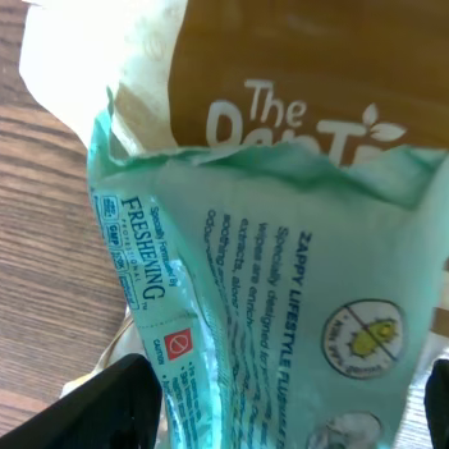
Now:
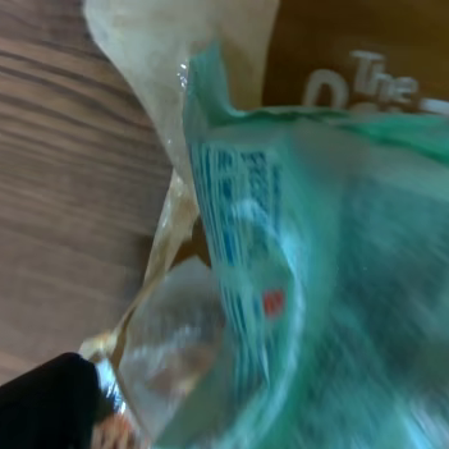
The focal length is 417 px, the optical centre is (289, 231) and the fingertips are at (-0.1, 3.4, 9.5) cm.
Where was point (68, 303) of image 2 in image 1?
[73, 344]
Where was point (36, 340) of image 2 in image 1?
[49, 382]
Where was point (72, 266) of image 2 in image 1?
[74, 308]
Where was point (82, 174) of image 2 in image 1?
[74, 221]
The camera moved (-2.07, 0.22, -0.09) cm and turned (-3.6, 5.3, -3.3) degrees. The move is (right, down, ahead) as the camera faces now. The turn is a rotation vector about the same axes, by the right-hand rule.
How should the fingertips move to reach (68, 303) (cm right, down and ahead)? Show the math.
Match in image 1: (73, 344)
Lens distortion: small
Corrected for the turn = (73, 344) rotated by (3.6, -5.3, 3.3) degrees = (19, 308)
Parallax in x = 19 - 68 = -49 px
Pixels from centre = 19 - 289 = -270 px
Depth = (focal length × move right - pixels from centre × move ahead) / parallax = (417 × (-2.07) - (-270) × (-0.09)) / (-49) = (-863.19 - 24.3) / (-49) = -887.49 / (-49) = 18.1 cm
Right of the camera = (x - centre x) × depth / focal length = (68 - 289) × 18.1 / 417 = -9.6 cm
Down from the camera = (y - centre y) × depth / focal length = (303 - 231) × 18.1 / 417 = 3.1 cm
Offset = (right, down, depth) - fingertips = (-9.6, 3.1, 18.1) - (-0.1, 3.4, 9.5) = (-9.5, -0.3, 8.6) cm
Between the fingers? no
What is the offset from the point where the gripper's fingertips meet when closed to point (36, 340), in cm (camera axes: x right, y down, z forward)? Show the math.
Match in image 1: (49, 382)
Lens distortion: small
Corrected for the turn = (49, 382) rotated by (3.6, -5.3, 3.3) degrees = (-8, 346)
Parallax in x = -8 - 36 = -44 px
Pixels from centre = -8 - 289 = -297 px
Depth = (focal length × move right - pixels from centre × move ahead) / parallax = (417 × (-2.07) - (-297) × (-0.09)) / (-44) = (-863.19 - 26.73) / (-44) = -889.92 / (-44) = 20.2 cm
Right of the camera = (x - centre x) × depth / focal length = (36 - 289) × 20.2 / 417 = -12.3 cm
Down from the camera = (y - centre y) × depth / focal length = (340 - 231) × 20.2 / 417 = 5.3 cm
Offset = (right, down, depth) - fingertips = (-12.3, 5.3, 20.2) - (-0.1, 3.4, 9.5) = (-12.2, 1.9, 10.7) cm
Between the fingers? no
